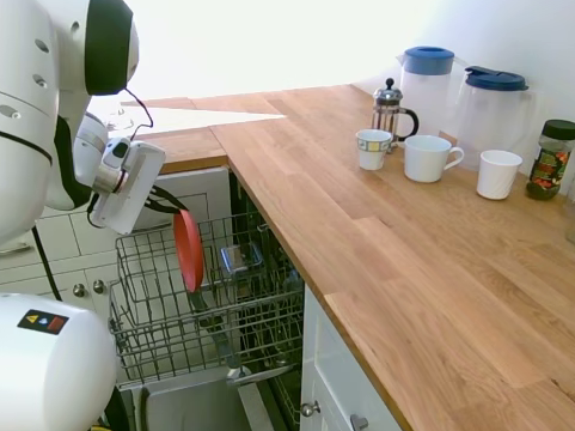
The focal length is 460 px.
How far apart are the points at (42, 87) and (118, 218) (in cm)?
40.1
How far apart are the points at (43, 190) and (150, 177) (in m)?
0.253
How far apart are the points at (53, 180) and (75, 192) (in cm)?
4.5
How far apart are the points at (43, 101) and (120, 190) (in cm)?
35.6
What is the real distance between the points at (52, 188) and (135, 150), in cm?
23.1
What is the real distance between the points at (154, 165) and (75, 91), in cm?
34.5
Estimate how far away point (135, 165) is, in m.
0.956
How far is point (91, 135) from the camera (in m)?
0.800
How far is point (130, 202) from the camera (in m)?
0.969
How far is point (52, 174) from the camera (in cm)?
71.4
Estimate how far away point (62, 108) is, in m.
0.628
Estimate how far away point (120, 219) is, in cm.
96.7
